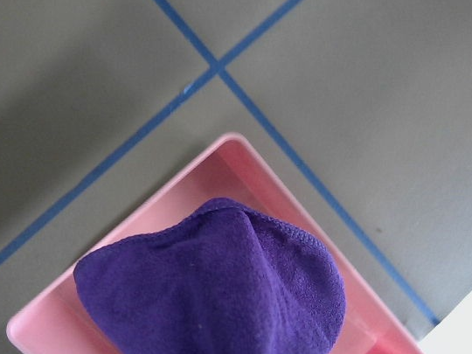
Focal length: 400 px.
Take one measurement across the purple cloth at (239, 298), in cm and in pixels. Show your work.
Real size ≈ 12.4 cm
Edge pixels: (80, 298), (344, 298)
Size in pixels = 344 − 80 = 264 px
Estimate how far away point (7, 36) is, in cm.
36.9
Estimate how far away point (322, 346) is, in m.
0.18
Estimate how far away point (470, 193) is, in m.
0.42
